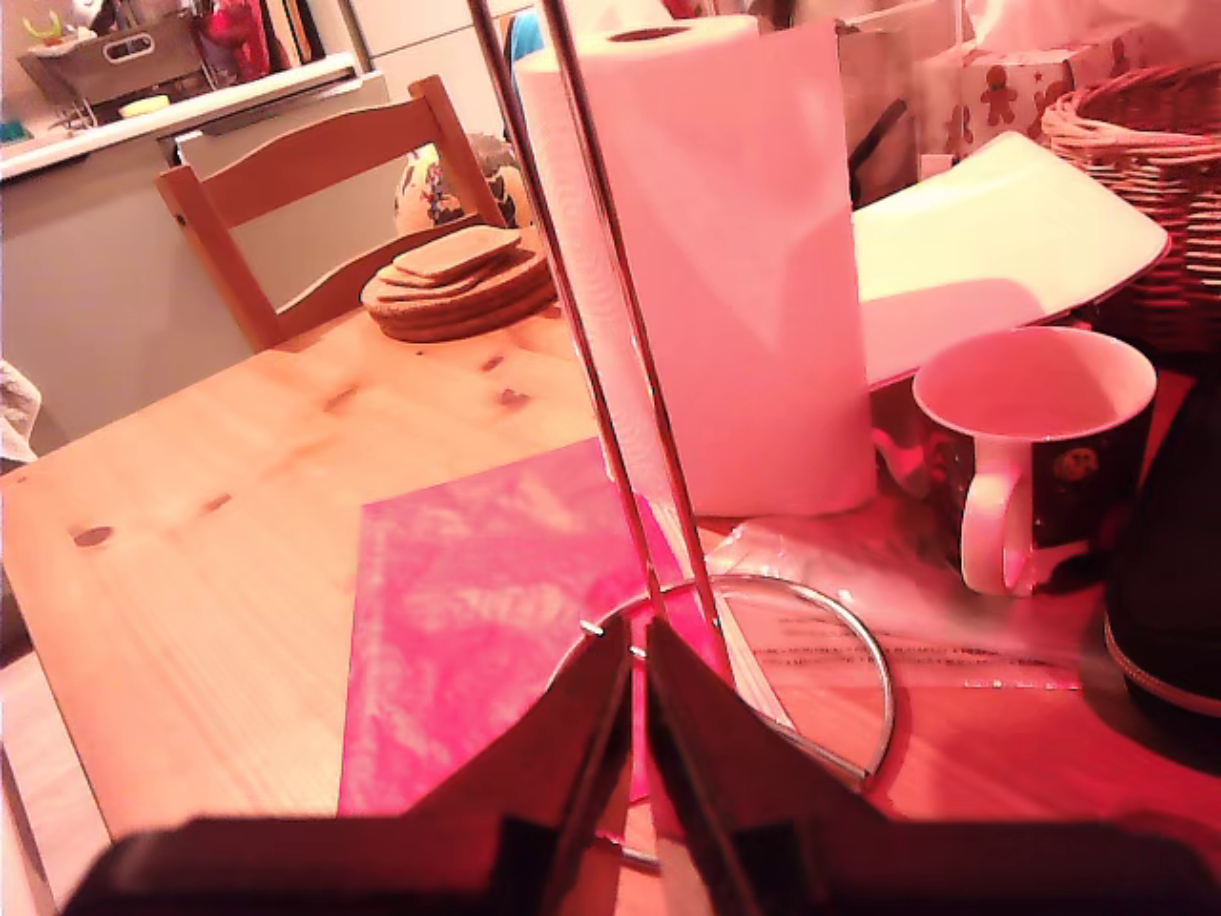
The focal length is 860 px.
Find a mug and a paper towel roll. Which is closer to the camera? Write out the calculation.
Mug: pixel (1036, 411), depth ≈ 35.8 cm
Paper towel roll: pixel (718, 119), depth ≈ 31.2 cm
Compare the depths: 31.2 < 35.8
Closer to the camera: paper towel roll
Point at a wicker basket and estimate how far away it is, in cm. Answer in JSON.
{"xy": [1151, 153], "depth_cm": 39.5}
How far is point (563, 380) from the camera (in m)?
0.62
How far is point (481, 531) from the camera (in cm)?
47.4
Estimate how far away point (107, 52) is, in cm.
178.2
